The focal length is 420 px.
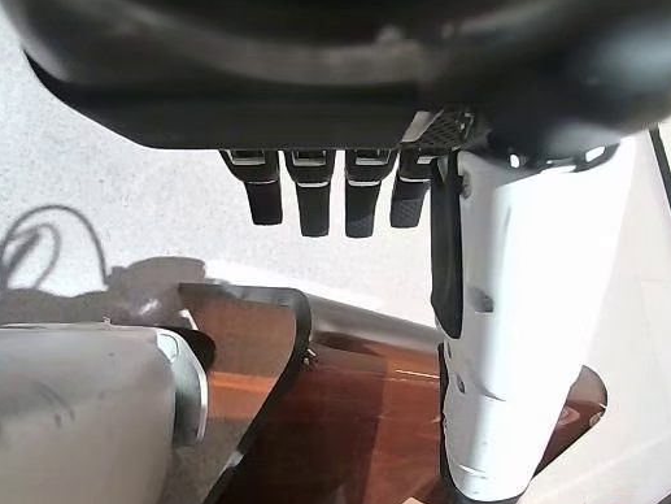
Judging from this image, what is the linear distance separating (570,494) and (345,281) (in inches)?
27.42

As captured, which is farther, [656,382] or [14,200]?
[656,382]

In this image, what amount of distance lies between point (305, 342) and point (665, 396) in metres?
1.428

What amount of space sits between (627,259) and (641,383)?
0.367 meters

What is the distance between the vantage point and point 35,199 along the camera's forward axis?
45.3cm

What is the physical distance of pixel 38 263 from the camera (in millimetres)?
442

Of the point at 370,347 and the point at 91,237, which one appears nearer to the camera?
the point at 370,347

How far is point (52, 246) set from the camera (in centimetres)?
45.1

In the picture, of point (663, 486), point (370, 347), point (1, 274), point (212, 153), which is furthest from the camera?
point (663, 486)

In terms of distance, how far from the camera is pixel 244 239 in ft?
1.898

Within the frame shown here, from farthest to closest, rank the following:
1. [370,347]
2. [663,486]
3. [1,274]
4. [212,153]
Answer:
[663,486] → [212,153] → [1,274] → [370,347]

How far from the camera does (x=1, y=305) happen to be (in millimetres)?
417

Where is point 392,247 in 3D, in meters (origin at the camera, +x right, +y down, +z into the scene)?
(0.099, -0.008, 0.727)

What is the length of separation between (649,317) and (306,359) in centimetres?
143.2

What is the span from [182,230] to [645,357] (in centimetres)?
129.7

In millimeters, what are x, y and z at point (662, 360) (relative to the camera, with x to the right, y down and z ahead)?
(970, 322, 1220)

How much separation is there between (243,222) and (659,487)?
4.159ft

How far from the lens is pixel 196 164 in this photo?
0.562m

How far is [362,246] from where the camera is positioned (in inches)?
27.24

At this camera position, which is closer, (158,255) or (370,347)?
(370,347)

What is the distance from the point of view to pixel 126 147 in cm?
51.6

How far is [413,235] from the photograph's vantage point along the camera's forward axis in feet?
2.480

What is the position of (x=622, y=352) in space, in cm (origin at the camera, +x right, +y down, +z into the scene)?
(77.7, 27.3, 111.8)
